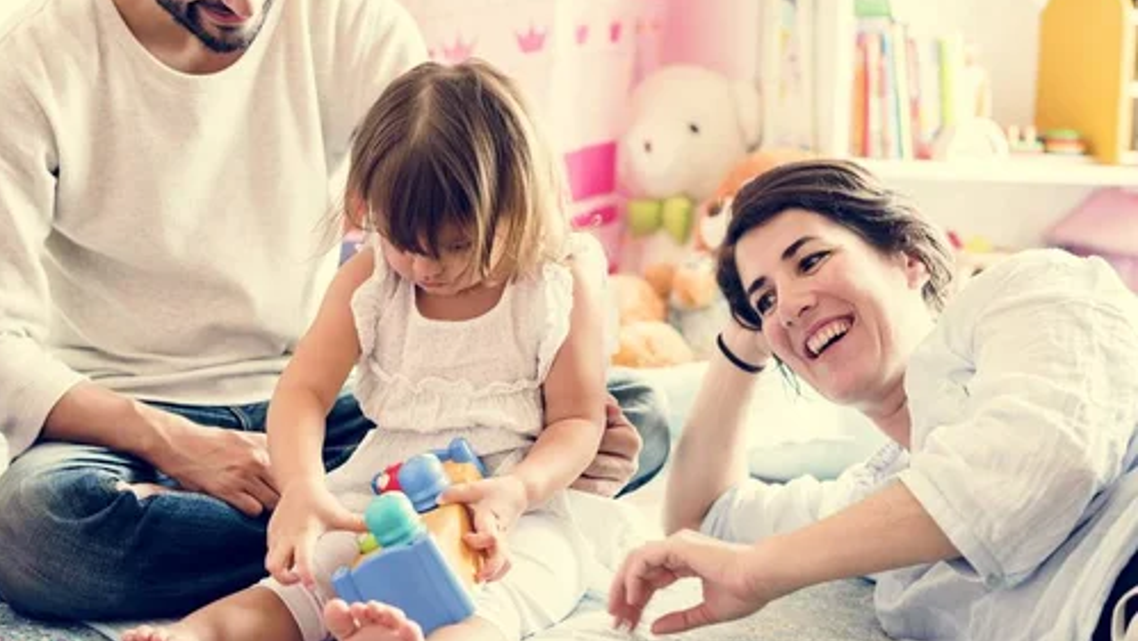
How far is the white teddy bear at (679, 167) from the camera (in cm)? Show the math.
Edge pixels: (675, 64), (675, 260)
Physical size ≈ 35.4 cm
Size in pixels = 260 − 64 = 196 px
Focal length ≈ 1610 px
Distance from the camera = focal length × physical size / size in pixels = 1610 × 35.4 / 196 = 290.8 cm
